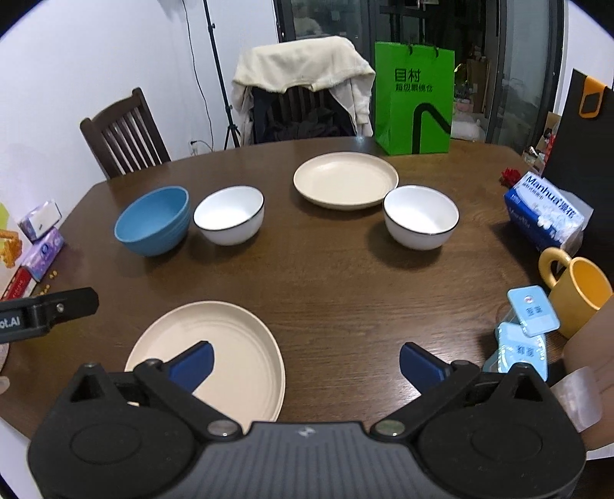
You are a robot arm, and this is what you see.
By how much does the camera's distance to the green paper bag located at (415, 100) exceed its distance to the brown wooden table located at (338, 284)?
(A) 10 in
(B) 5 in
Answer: B
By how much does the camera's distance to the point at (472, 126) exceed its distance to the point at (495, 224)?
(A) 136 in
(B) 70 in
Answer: B
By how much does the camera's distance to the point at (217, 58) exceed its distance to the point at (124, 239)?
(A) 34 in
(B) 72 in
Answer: A
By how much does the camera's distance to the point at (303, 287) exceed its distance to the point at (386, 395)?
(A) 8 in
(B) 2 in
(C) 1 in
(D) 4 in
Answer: D
